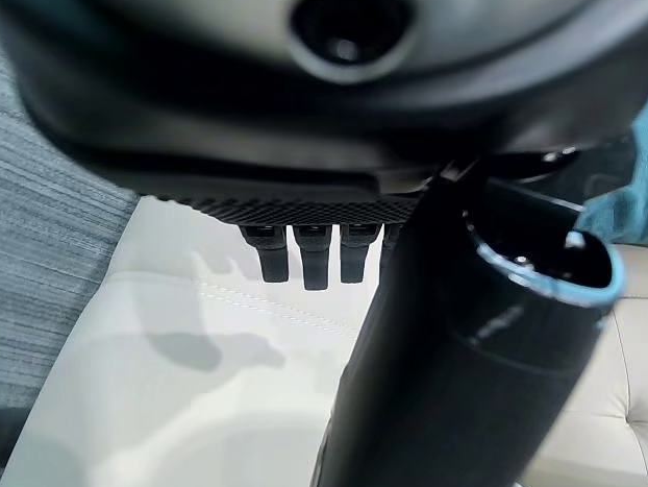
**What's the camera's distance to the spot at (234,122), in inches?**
2.3 in

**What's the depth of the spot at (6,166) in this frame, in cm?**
52.6 cm

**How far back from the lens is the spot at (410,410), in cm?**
7.4 cm

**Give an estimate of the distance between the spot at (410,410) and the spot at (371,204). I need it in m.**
0.052 m

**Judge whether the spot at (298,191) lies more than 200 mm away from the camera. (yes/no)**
no

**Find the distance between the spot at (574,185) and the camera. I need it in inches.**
2.5 in

